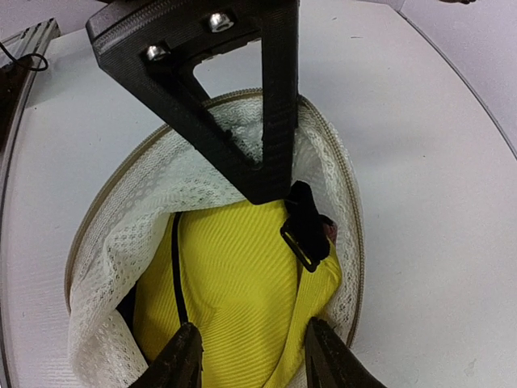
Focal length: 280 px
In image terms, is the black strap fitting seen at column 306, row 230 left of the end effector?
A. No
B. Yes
A
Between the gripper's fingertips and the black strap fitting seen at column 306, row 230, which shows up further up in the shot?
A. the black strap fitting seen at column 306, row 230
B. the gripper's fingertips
A
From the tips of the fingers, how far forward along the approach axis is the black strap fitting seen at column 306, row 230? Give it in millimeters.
23 mm
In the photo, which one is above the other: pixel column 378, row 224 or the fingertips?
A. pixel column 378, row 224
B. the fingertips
A
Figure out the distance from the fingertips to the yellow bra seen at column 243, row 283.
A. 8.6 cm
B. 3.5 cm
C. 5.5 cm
B
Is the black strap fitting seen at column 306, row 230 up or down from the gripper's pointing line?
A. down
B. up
B
